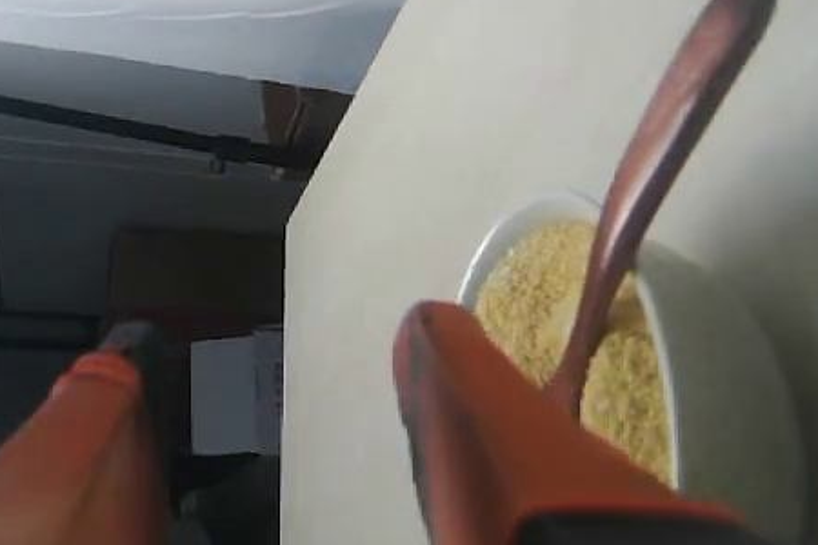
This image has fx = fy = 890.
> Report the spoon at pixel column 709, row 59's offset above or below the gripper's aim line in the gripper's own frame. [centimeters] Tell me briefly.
Move the gripper 3.2 centimeters up.
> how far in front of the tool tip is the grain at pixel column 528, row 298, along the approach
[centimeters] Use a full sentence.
Along the tool axis, the grain at pixel column 528, row 298 sits beyond the tool tip by 12.3 centimeters.
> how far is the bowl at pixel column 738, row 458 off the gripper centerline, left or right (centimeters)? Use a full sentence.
To be in line with the bowl at pixel column 738, row 458, the fingertips should slide 9.4 centimeters to the right.
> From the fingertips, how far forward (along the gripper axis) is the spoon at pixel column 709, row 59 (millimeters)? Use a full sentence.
Measured along the approach axis, the fingertips are short of the spoon at pixel column 709, row 59 by 55 millimeters.
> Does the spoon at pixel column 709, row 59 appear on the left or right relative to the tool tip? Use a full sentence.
The side of the gripper that the spoon at pixel column 709, row 59 is on is the right.
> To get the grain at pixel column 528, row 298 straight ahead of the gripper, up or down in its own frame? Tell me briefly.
Go down.
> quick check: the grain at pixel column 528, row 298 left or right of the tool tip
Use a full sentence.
To reach the grain at pixel column 528, row 298, the hand has to go right.
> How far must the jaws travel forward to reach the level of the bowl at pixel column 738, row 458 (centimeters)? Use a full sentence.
Measured along the approach axis, the fingertips are short of the bowl at pixel column 738, row 458 by 5.0 centimeters.
